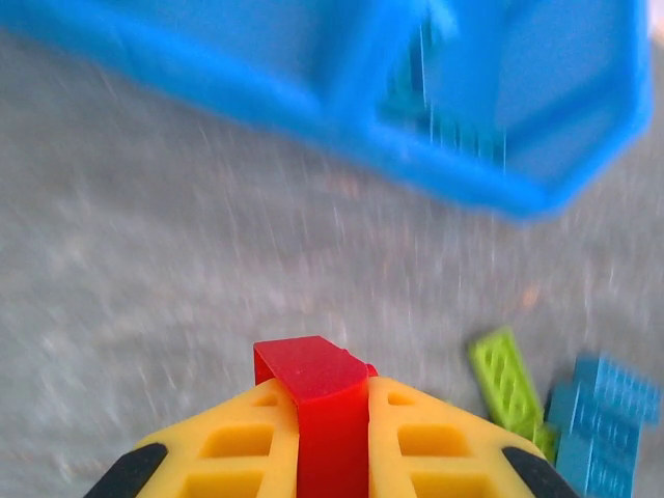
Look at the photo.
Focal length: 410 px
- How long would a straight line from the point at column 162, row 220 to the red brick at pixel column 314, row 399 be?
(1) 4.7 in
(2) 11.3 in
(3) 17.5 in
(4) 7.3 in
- (4) 7.3 in
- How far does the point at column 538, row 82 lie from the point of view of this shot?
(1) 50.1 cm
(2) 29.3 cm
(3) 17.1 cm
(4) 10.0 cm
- (2) 29.3 cm
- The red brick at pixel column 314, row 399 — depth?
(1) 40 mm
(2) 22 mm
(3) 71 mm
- (3) 71 mm
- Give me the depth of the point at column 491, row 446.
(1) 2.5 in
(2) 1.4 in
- (1) 2.5 in
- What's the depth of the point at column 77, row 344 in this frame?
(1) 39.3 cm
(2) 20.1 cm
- (2) 20.1 cm
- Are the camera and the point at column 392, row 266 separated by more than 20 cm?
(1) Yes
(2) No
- (1) Yes
